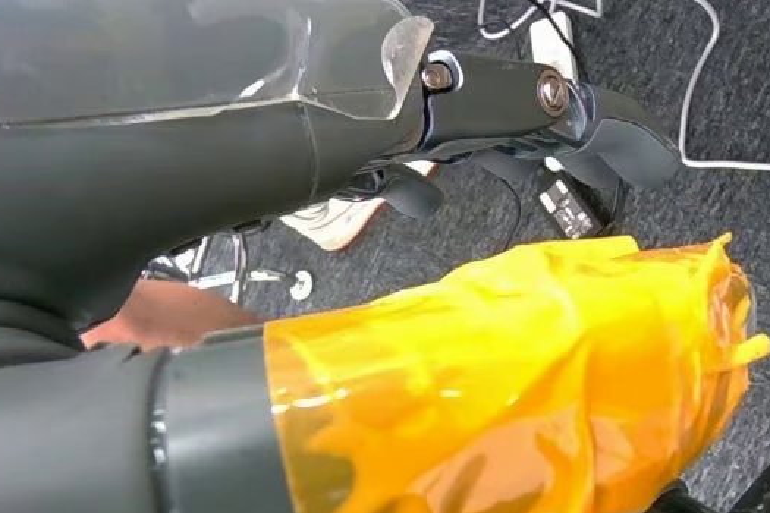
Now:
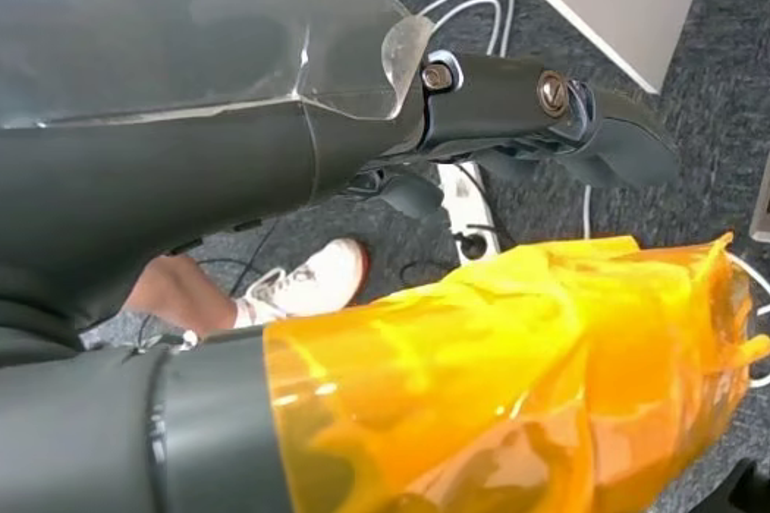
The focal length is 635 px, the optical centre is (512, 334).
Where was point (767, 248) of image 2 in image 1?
out of view
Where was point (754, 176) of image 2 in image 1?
out of view
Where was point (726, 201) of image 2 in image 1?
out of view
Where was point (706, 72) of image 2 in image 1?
out of view
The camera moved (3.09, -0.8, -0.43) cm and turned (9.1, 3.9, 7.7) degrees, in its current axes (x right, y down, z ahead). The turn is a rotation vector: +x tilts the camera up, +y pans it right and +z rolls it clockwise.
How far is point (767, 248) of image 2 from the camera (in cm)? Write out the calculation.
Match in image 1: out of view, so can't triangulate
Depth ≈ 69.6 cm
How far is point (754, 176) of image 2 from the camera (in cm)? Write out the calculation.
Match in image 1: out of view, so can't triangulate
Depth ≈ 72.6 cm
